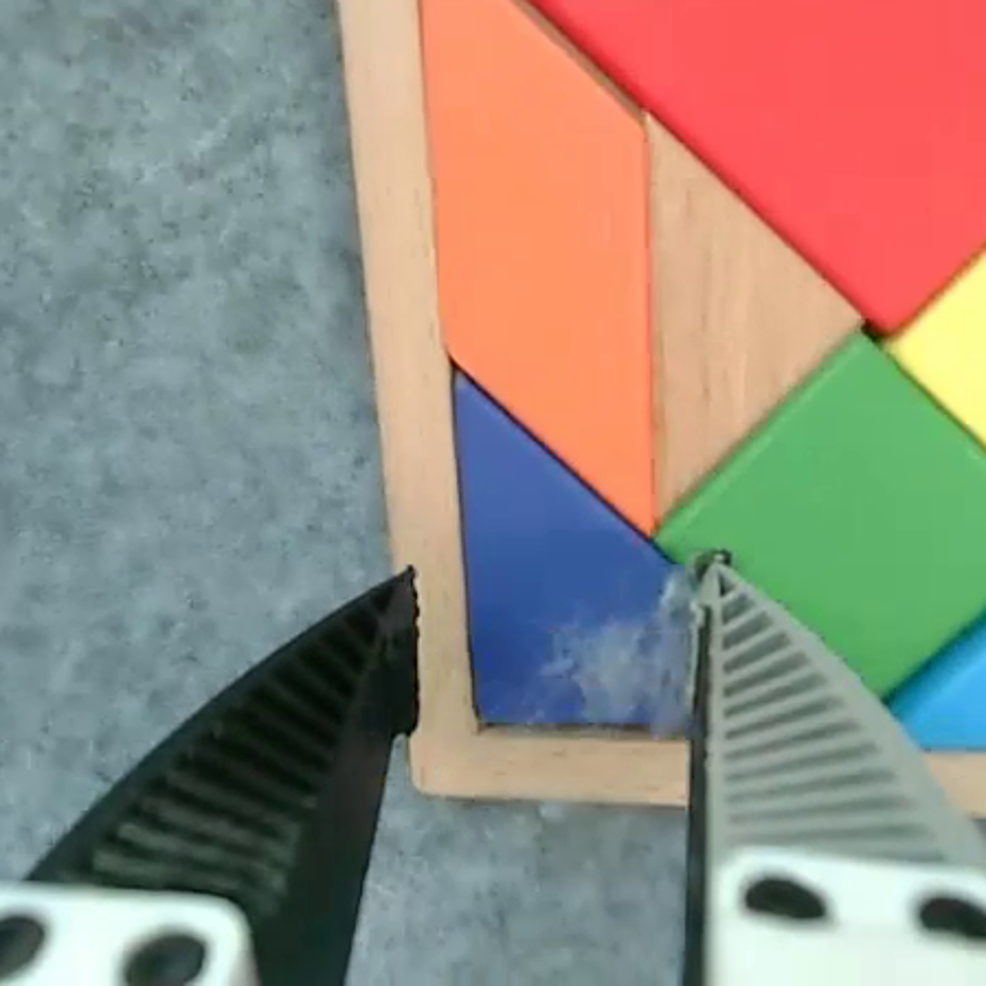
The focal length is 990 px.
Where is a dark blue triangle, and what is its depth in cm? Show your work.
Position in the image: (541, 567)
Edges: (465, 561), (660, 549)
Size in pixels = sqrt((660 - 465)**2 + (561 - 549)**2) = 195 px
True size ~ 2.5 cm
Distance from the camera = focal length * true size / size in pixels = 990 * 2.5 / 195 = 12.7 cm
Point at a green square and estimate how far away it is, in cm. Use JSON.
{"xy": [870, 514], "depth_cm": 11.7}
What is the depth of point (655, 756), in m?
0.132
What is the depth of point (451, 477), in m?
0.128
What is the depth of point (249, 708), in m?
0.100
